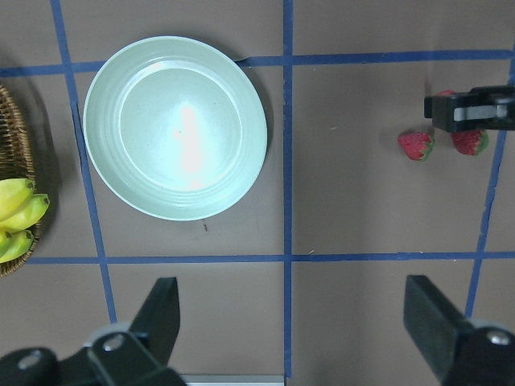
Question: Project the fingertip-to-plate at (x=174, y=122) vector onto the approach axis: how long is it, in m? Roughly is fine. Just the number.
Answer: 0.27

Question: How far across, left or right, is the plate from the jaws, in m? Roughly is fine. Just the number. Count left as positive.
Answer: 0.12

